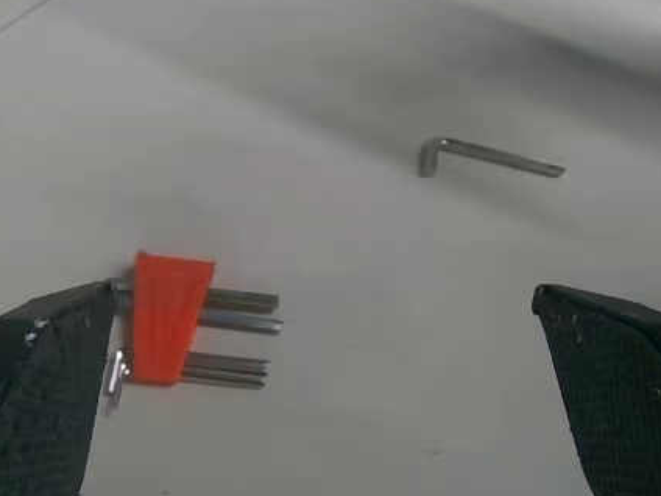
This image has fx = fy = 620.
The surface at (x=572, y=373) and the surface at (x=261, y=99) sit about 8.9 inches from each other.
The camera's distance to the surface at (x=261, y=99) comes out to 11.5 inches.
The image puts the surface at (x=258, y=340) at a depth of 8.1 inches.
From the camera's viewpoint, the farther of the surface at (x=83, y=337) and the surface at (x=208, y=120) is the surface at (x=208, y=120).
In this image, the depth of the surface at (x=162, y=297) is roughly 8.1 inches.
From the viewpoint of this photo, the surface at (x=304, y=300) is 8.7 inches away.
